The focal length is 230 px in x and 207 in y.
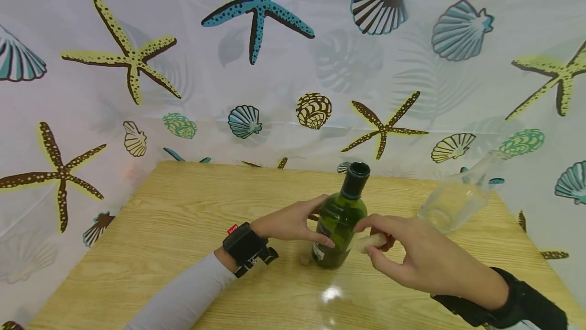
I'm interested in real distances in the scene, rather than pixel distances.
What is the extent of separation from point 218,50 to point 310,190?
0.428 meters

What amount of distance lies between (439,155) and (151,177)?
2.612ft

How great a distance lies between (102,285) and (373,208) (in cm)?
60.7

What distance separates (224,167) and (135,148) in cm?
23.3

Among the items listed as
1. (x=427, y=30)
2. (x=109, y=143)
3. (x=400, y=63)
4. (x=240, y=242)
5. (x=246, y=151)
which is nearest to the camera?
(x=240, y=242)

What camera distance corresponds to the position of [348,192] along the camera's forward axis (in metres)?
0.318

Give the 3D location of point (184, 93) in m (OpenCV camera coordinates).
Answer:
(-0.248, -0.183, 0.534)

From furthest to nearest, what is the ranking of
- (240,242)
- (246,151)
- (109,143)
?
(246,151) > (109,143) > (240,242)

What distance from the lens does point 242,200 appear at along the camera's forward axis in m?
0.611

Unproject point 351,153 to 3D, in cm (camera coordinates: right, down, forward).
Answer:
(16.0, -3.3, 61.1)

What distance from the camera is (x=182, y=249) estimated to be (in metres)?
0.504

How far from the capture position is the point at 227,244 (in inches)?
13.79

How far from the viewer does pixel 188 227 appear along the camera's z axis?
54.6cm

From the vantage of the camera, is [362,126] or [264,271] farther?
[362,126]

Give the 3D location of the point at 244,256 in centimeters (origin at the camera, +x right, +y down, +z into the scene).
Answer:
(-7.3, 15.7, 35.4)

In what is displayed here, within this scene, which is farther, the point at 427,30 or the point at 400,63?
the point at 400,63

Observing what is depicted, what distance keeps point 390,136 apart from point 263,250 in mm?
413

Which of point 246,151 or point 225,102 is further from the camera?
point 246,151

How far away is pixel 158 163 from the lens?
70.3 centimetres

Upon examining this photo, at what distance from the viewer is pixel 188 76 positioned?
1.659ft

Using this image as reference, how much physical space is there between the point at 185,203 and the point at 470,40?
0.712 meters

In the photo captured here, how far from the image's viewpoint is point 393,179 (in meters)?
0.663

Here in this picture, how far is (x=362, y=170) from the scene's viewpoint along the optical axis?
0.296 metres
